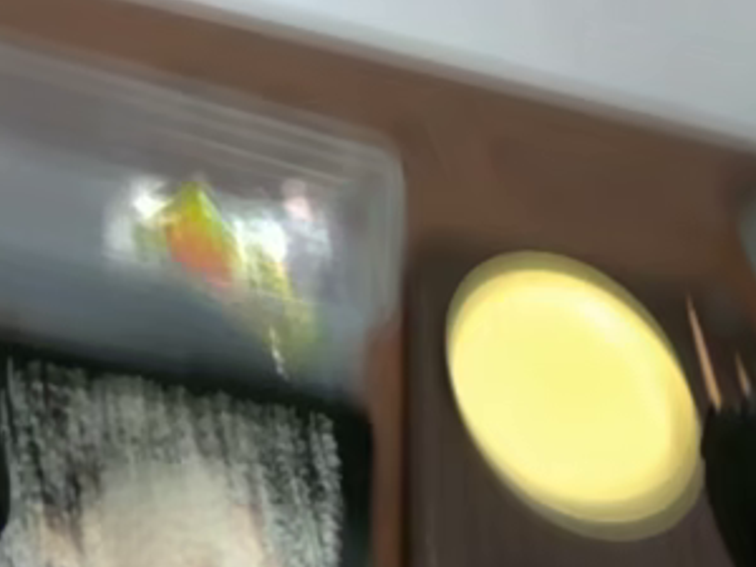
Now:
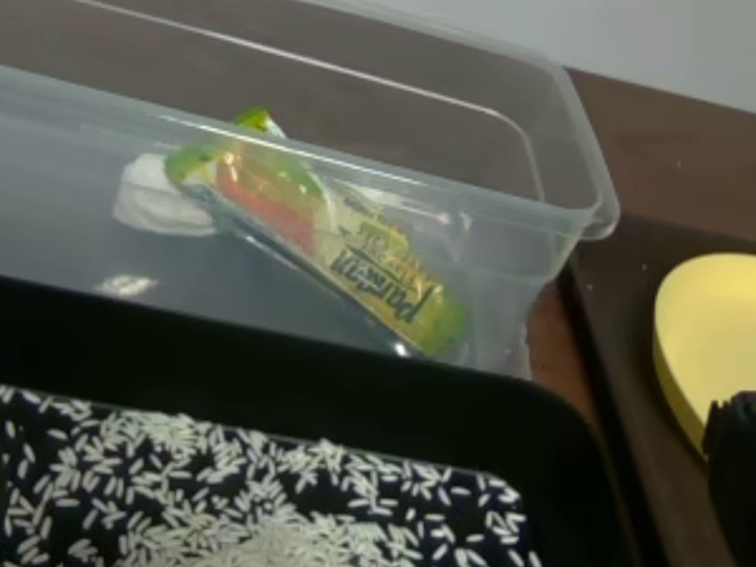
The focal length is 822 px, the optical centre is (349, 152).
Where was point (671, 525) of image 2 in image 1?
[424, 460]
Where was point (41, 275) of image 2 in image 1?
[54, 309]
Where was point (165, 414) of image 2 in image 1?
[128, 393]
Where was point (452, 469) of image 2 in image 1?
[296, 425]
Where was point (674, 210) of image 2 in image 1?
[512, 214]
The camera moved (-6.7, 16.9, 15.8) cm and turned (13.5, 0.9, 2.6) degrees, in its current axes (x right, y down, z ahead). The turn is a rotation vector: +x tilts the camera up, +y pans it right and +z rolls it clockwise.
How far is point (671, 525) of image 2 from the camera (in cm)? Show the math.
In image 1: (424, 460)
Lens distortion: small
With the camera's turn undone = (424, 460) rotated by (-13.5, -0.9, -2.6) degrees = (440, 702)
Parallax in x = 440 - 671 = -231 px
Pixels from centre = 440 - 349 = 91 px
Depth = (focal length * move right - pixels from centre * move ahead) / parallax = (822 * (-6.7) - 91 * 15.8) / (-231) = (-5507.4 - 1437.8) / (-231) = -6945.2 / (-231) = 30.1 cm
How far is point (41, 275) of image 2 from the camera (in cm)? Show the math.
In image 1: (54, 309)
Lens distortion: small
With the camera's turn undone = (54, 309) rotated by (-13.5, -0.9, -2.6) degrees = (28, 540)
Parallax in y = 540 - 275 = 265 px
Pixels from centre = 540 - 152 = 388 px
Depth = (focal length * move down - pixels from centre * move ahead) / parallax = (822 * 16.9 - 388 * 15.8) / 265 = (13891.8 - 6130.4) / 265 = 7761.4 / 265 = 29.3 cm
